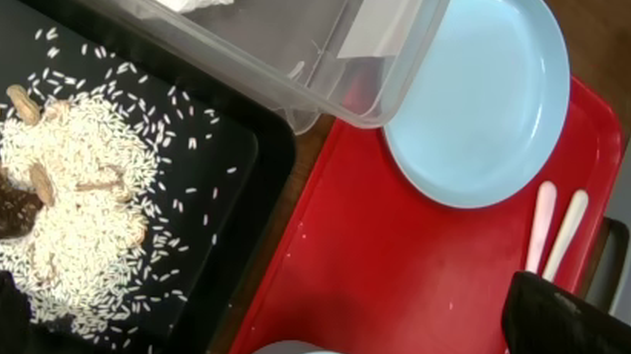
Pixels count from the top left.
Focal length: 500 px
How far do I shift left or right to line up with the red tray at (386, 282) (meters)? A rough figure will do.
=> From here, 0.09 meters right.
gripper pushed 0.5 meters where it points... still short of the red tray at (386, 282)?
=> no
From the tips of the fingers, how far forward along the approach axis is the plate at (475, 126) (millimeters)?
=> Approximately 299 millimeters.
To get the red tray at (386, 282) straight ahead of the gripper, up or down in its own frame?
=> You'd move down.
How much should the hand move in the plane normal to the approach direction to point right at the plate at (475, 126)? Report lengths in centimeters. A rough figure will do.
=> The gripper should go 17 centimeters right and 11 centimeters down.
